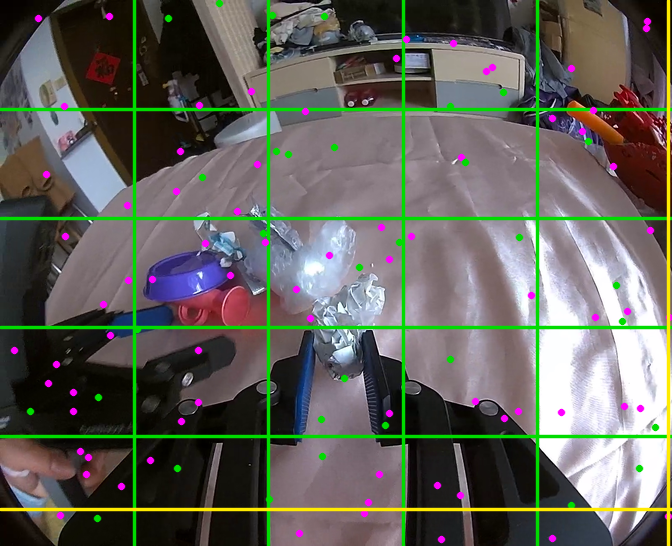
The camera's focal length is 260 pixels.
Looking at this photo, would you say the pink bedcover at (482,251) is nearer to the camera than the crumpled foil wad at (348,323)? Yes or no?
no
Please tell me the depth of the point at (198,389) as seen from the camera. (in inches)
5.6
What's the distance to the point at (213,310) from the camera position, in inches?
6.3
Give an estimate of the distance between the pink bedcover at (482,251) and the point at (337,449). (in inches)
5.9
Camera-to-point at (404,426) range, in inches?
2.5
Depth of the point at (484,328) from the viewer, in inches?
5.0
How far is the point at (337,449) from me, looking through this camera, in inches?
4.2
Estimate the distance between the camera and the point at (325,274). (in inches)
5.2
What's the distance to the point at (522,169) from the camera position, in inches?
7.8
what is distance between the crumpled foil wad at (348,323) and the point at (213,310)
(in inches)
3.9
